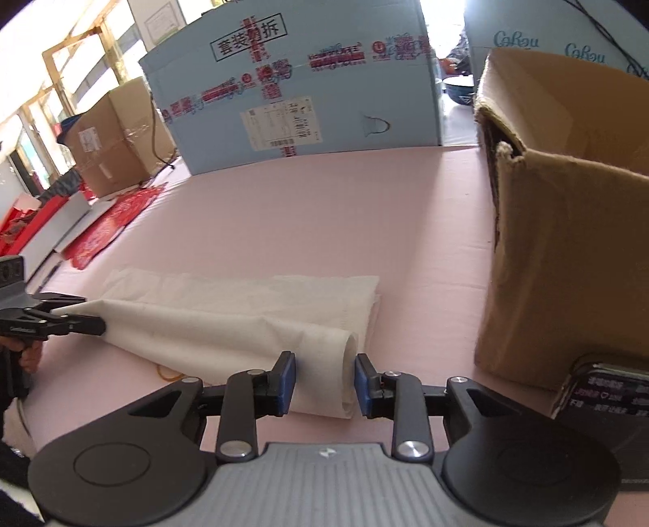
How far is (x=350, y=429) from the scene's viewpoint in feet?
0.48

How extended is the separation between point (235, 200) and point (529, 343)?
1.240 feet

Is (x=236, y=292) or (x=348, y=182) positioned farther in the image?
(x=348, y=182)

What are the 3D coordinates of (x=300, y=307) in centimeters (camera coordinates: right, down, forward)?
(-1.7, 1.2, 20.0)

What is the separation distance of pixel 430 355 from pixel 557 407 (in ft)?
0.30

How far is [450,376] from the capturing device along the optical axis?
156mm

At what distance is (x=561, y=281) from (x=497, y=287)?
25 millimetres

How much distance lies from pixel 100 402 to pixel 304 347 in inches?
8.38

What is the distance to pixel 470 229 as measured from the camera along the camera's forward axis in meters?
0.23

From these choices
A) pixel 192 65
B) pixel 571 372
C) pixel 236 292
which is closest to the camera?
pixel 571 372

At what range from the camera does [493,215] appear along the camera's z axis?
0.779ft

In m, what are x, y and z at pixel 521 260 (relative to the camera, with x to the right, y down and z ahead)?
(0.053, -0.008, 0.070)

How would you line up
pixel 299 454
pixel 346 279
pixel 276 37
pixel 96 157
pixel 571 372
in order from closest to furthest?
pixel 299 454 < pixel 571 372 < pixel 346 279 < pixel 276 37 < pixel 96 157

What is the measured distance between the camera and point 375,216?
277 mm

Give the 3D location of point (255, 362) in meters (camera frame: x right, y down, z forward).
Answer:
(-0.039, 0.042, 0.164)

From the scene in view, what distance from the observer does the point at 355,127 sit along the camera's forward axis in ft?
1.22

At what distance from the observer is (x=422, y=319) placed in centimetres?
18.8

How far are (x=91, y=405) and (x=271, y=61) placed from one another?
461 millimetres

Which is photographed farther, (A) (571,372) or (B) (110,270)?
(B) (110,270)

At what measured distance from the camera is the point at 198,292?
0.846 ft

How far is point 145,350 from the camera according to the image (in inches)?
8.38

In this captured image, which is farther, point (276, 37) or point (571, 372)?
point (276, 37)

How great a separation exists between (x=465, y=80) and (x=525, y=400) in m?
0.56
